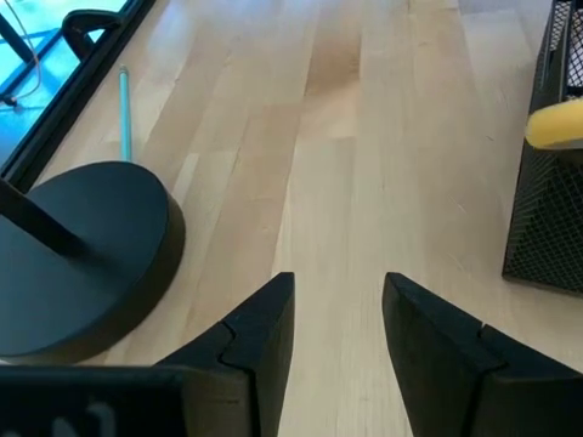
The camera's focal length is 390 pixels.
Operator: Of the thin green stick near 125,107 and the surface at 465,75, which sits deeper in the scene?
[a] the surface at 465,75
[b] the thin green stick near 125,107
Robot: [b] the thin green stick near 125,107
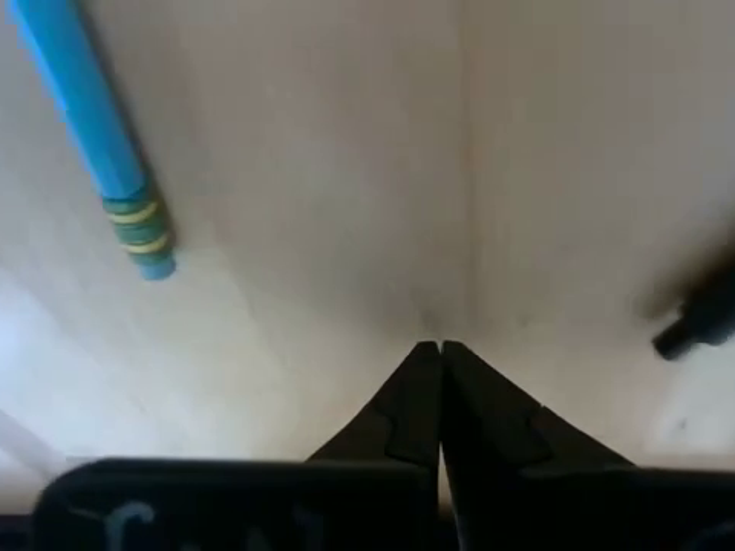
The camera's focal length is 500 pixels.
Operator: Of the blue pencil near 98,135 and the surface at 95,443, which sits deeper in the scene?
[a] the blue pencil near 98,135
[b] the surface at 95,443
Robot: [b] the surface at 95,443
